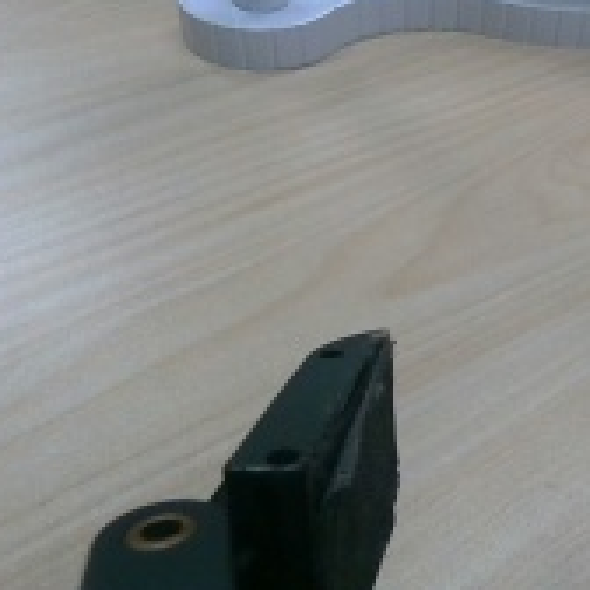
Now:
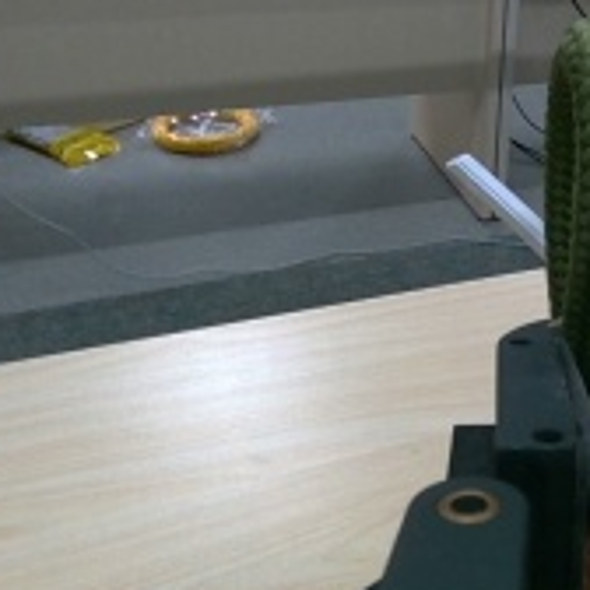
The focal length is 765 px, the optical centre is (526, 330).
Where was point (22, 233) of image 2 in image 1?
out of view
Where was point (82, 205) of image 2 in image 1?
out of view
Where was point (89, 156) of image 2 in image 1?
out of view
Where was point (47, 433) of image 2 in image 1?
out of view
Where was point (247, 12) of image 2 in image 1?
out of view
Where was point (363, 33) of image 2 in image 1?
out of view
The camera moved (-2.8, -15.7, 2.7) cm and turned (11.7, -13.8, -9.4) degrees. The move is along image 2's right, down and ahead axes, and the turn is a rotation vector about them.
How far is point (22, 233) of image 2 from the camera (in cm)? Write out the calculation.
Same point in image 1: out of view, so can't triangulate
Estimated depth ≈ 162.6 cm
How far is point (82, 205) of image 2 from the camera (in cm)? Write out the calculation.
Same point in image 1: out of view, so can't triangulate
Estimated depth ≈ 174.4 cm
